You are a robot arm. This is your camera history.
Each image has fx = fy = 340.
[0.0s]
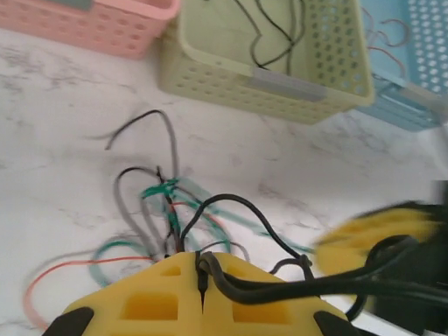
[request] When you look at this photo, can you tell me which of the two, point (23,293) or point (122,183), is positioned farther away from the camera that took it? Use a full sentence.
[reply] Checking point (23,293) against point (122,183), the farther from the camera turns out to be point (122,183).
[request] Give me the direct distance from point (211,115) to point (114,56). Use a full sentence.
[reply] In the real scene, point (211,115) and point (114,56) are separated by 11.3 cm, point to point.
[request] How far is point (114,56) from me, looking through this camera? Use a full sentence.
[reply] The photo places point (114,56) at a depth of 32.0 cm.
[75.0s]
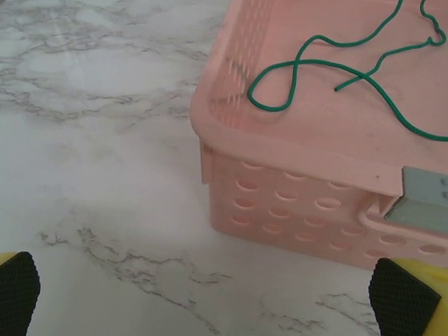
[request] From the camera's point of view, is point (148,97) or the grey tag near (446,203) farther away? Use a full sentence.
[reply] Given the grey tag near (446,203) and point (148,97), the farther one from the lens is point (148,97).
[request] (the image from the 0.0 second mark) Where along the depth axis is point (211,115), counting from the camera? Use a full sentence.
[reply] Looking through the camera, point (211,115) is about 35.6 cm away.
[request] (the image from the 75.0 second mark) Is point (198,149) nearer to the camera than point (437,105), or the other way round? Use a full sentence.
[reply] Looking at point (437,105) and point (198,149), the camera sits closer to point (198,149).
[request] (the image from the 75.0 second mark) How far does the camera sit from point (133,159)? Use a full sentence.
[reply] Seen from the camera, point (133,159) lies at a depth of 19.9 cm.
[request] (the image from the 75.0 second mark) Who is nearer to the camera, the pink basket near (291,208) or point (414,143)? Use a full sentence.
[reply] The nearer to the camera, of the pink basket near (291,208) and point (414,143), is the pink basket near (291,208).
